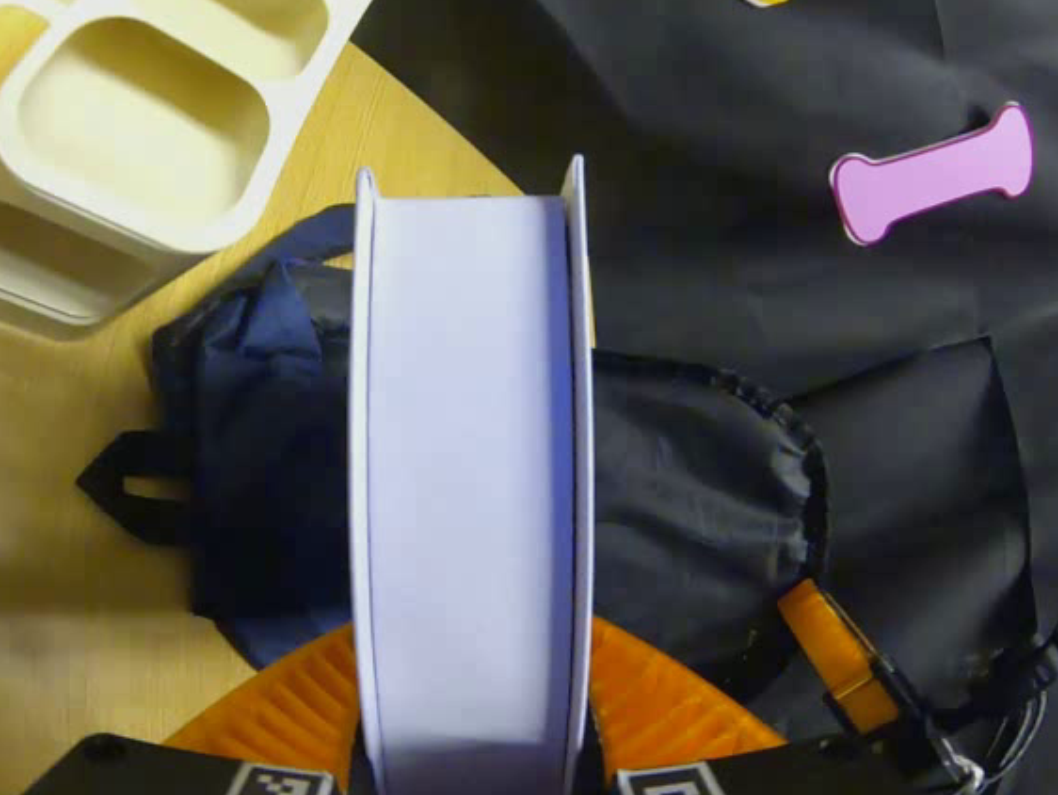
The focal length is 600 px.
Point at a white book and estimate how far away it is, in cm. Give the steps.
Position in the image: (471, 308)
Edges: (352, 539), (590, 539)
Size in the image = 590 - 352 = 238 px
True size ≈ 4.0 cm
Depth = focal length · true size / size in the image = 600 · 4.0 / 238 = 10.1 cm
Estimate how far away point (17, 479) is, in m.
0.205
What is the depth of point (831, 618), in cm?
25.6
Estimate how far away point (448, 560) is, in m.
0.094
